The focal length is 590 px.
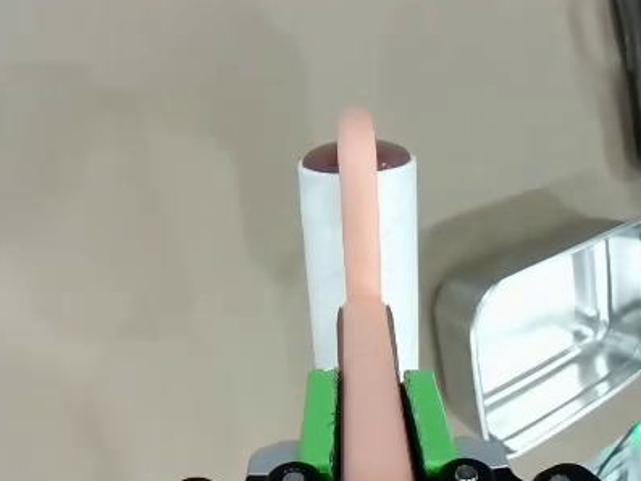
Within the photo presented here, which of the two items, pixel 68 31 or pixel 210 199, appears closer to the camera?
pixel 68 31

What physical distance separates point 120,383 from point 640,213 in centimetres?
42.1

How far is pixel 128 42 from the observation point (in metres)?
0.28

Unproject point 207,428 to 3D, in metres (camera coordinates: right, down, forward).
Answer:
(-0.067, 0.109, 0.327)

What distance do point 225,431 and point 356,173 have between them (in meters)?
0.22

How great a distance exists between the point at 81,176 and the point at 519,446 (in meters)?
0.32

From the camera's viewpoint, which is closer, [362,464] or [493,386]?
[362,464]

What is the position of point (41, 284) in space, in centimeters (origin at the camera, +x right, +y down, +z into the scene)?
(-14.4, 2.2, 27.9)

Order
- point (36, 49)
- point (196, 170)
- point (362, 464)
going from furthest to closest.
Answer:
point (196, 170)
point (36, 49)
point (362, 464)

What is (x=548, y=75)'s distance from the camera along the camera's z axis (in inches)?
15.13

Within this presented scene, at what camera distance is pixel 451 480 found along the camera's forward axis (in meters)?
0.10

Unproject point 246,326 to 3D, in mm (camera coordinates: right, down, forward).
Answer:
(-42, 48, 327)

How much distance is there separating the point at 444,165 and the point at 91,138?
0.21 meters

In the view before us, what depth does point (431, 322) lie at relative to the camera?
14.93 inches

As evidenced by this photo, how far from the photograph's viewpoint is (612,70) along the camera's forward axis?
0.41 metres

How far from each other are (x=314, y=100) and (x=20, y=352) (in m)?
0.21

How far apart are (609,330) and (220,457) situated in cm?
32.2

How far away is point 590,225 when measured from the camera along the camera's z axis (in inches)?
16.51

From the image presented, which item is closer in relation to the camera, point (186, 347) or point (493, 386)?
point (186, 347)

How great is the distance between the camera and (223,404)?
1.081ft

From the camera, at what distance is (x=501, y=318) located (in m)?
0.40

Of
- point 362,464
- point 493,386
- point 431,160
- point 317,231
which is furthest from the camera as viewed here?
point 493,386

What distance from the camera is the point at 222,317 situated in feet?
1.05
